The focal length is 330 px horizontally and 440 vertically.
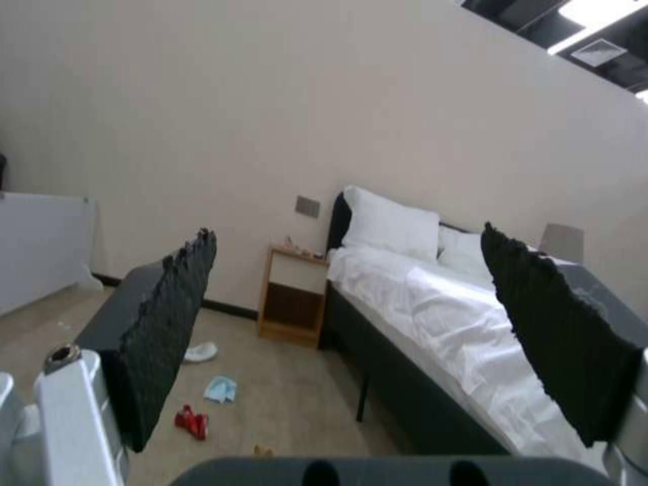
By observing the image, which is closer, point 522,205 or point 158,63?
point 158,63

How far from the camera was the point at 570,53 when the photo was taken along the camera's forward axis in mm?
2857

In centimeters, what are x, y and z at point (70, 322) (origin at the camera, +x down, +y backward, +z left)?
(29.0, -155.5, 121.3)

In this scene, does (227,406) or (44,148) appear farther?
(44,148)

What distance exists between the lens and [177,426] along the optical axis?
110.4cm

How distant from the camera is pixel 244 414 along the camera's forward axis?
127.7cm

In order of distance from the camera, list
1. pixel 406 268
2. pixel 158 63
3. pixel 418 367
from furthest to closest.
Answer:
1. pixel 158 63
2. pixel 406 268
3. pixel 418 367

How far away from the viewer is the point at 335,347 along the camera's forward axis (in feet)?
7.375

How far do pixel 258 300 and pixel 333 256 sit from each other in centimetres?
63.9

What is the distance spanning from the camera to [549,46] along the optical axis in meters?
2.823

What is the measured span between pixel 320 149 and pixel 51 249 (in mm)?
1652

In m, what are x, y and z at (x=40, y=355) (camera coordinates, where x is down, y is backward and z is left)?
(0.328, -1.257, 1.097)

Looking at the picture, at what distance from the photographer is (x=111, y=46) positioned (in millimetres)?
2061

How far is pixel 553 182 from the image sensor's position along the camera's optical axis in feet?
9.340

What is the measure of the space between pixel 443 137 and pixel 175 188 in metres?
2.011

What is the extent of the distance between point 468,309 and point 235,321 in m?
1.673

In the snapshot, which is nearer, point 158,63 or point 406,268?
point 406,268

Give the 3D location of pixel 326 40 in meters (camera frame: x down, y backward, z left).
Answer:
(-1.077, -2.338, -0.011)

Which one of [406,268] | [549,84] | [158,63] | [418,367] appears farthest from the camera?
[549,84]

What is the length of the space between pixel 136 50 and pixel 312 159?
4.108 feet

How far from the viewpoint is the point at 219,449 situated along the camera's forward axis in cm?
106.7

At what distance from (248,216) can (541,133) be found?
2.472 m

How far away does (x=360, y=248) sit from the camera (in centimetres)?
208.0
